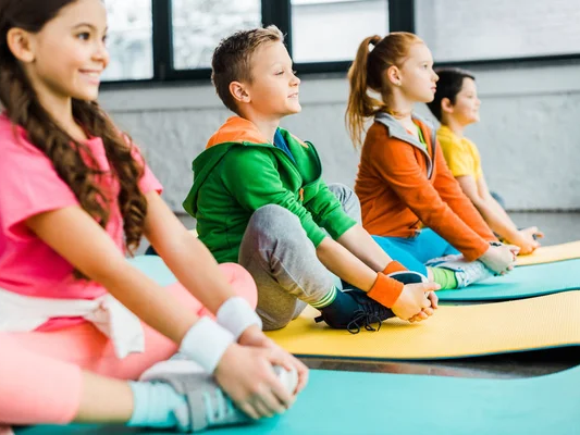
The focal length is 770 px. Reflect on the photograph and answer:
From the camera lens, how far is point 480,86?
13.7 ft

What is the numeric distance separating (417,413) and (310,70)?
11.8 feet

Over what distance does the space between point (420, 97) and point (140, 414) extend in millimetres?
1440

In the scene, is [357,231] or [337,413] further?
[357,231]

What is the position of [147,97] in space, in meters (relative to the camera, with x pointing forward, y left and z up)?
(4.75, 0.88, 0.75)

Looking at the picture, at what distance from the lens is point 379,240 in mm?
1948

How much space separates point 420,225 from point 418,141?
33 cm

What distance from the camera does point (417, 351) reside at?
1.39m

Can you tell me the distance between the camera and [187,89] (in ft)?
15.3

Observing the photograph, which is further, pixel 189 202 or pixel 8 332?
pixel 189 202

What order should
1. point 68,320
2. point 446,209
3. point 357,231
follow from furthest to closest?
1. point 446,209
2. point 357,231
3. point 68,320

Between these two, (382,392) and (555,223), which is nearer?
(382,392)

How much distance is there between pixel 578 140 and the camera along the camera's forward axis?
412cm

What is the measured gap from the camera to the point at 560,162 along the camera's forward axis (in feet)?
13.6

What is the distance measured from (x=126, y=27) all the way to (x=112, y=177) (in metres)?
4.04

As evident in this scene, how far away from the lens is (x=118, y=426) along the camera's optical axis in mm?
1027

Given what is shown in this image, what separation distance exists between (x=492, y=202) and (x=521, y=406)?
1.82m

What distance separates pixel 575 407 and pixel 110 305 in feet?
2.11

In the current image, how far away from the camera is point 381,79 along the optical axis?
86.0 inches

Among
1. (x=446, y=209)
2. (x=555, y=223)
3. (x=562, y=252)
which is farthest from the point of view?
(x=555, y=223)

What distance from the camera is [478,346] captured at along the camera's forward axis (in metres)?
1.41

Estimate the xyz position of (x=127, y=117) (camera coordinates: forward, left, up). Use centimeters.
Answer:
(481, 102, 63)

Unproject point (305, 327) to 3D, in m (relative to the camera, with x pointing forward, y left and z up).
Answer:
(1.64, -0.03, -0.24)
